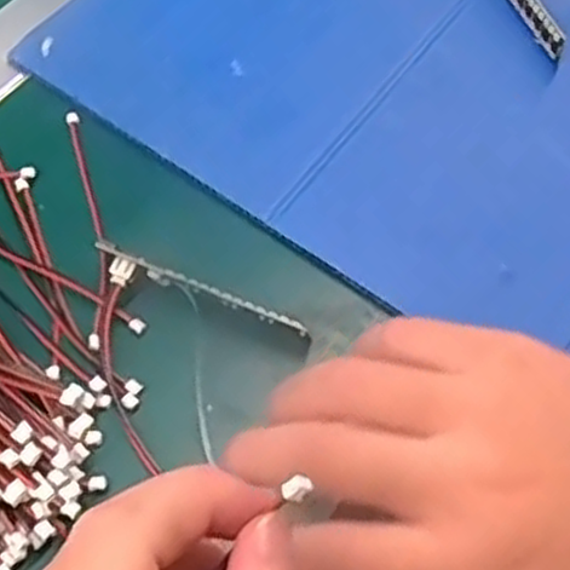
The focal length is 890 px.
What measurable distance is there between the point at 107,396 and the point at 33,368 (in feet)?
0.09

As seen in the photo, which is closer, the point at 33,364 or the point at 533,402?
the point at 533,402

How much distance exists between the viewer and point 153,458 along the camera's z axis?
304 millimetres

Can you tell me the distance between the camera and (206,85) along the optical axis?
0.38m

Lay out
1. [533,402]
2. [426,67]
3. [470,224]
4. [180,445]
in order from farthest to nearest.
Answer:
[426,67], [470,224], [180,445], [533,402]

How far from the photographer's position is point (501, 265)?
329mm

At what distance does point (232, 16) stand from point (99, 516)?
0.28 m

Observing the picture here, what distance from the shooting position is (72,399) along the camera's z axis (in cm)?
30.3

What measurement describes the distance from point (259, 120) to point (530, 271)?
127 millimetres

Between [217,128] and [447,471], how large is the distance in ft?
0.61

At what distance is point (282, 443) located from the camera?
0.24m

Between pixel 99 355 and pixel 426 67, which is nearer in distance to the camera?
pixel 99 355

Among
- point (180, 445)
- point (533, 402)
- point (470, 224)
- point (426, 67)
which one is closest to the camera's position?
point (533, 402)

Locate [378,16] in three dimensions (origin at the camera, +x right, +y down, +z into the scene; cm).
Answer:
(4.2, -12.3, 39.4)

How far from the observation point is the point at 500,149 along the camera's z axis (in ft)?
1.18

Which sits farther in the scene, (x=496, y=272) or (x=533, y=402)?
(x=496, y=272)

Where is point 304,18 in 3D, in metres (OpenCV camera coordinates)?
(0.009, -0.121, 0.393)

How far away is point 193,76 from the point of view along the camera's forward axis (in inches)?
14.98

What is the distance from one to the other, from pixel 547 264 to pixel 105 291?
16.3 cm

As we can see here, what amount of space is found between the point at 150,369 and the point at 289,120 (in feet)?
0.39

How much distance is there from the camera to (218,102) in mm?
373

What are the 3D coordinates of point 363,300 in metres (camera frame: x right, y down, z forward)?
(0.029, 0.005, 0.329)

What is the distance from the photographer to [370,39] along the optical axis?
0.39 metres
